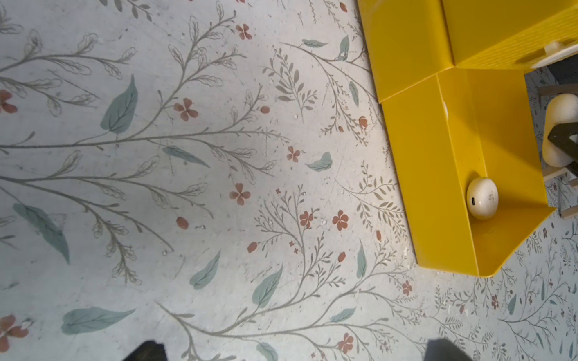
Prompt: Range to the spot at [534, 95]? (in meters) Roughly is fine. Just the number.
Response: 0.50

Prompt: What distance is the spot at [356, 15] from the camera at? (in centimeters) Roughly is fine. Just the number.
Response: 28

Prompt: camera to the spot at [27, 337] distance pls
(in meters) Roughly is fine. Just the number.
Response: 0.13

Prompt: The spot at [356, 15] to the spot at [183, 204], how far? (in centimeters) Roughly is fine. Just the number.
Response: 24

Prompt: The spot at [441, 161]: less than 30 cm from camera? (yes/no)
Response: yes

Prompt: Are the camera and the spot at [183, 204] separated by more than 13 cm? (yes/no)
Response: yes

